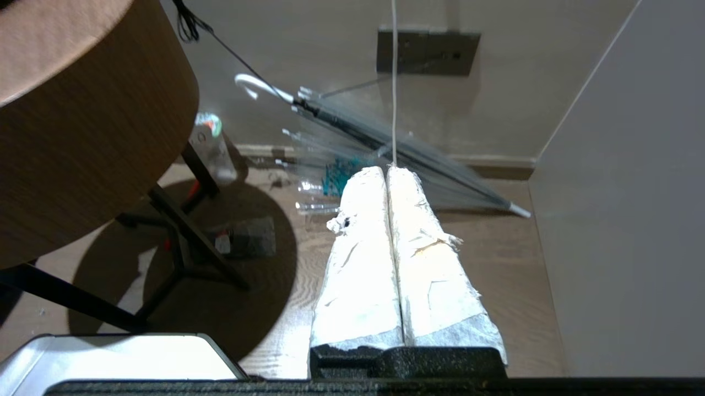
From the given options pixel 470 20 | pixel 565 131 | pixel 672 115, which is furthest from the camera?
pixel 565 131

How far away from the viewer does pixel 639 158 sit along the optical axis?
529 mm

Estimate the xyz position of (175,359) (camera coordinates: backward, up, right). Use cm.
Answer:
(-48.6, -21.9, -24.3)

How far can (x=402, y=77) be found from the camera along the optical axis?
0.688 m

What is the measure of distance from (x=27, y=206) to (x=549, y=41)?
73.7cm

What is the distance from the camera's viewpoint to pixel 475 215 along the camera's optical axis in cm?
88.3

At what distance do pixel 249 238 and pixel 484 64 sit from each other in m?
0.635

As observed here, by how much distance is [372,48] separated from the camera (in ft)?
2.105

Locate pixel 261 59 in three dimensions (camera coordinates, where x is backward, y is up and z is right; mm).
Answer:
(-679, 270, -175)

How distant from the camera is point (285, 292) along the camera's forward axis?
793mm

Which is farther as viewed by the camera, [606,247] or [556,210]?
[556,210]

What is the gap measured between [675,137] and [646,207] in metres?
0.104

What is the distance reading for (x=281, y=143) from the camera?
2.963ft

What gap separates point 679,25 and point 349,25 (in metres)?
0.465

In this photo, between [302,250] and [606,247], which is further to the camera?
[302,250]

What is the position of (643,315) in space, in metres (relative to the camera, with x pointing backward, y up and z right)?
(-0.513, -0.169, 0.423)

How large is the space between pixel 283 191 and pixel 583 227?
0.673 metres

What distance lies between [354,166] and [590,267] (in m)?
0.483

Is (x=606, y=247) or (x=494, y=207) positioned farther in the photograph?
(x=494, y=207)

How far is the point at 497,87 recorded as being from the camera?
0.696 metres

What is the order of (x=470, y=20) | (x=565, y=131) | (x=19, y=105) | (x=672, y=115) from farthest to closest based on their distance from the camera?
(x=565, y=131) → (x=470, y=20) → (x=672, y=115) → (x=19, y=105)

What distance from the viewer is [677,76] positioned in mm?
466

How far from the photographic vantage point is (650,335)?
0.498 meters
